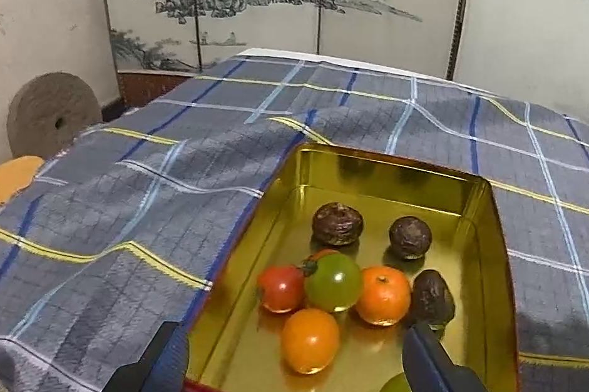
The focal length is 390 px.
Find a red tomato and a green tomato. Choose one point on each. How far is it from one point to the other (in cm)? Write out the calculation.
Red tomato: at (280, 289), depth ≈ 23.9 cm
Green tomato: at (333, 282), depth ≈ 22.1 cm
Gap in the image plane ≈ 3.2 cm
Depth gap = 23.9 - 22.1 = 1.8 cm
Straight-line distance = sqrt(gap in the image plane^2 + depth gap^2) = sqrt(3.2^2 + 1.8^2) = 3.7 cm
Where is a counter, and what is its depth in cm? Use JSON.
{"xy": [117, 204], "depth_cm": 33.2}
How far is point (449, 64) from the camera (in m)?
0.905
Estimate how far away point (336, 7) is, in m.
1.074
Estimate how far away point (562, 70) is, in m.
0.761
